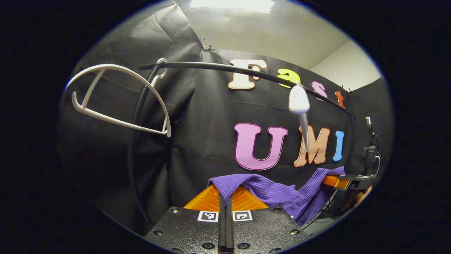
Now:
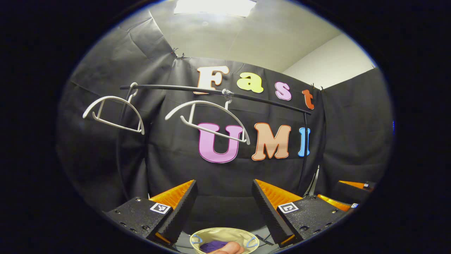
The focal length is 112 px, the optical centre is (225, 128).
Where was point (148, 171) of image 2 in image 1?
[170, 180]
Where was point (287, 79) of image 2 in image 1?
[321, 79]
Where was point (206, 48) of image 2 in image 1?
[229, 44]
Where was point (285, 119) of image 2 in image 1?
[324, 122]
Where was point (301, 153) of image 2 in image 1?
[336, 158]
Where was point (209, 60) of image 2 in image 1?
[241, 53]
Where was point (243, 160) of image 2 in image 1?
[284, 167]
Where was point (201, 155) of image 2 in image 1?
[237, 162]
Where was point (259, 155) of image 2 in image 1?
[301, 160]
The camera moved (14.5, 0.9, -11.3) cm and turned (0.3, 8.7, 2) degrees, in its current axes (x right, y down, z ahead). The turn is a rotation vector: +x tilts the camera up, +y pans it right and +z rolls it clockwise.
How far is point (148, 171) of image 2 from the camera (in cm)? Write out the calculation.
In image 1: (170, 180)
Lens distortion: too large to triangulate
Estimated depth: about 54.7 cm
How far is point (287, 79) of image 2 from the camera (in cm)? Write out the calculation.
In image 1: (321, 79)
Lens distortion: too large to triangulate
Estimated depth: about 94.9 cm
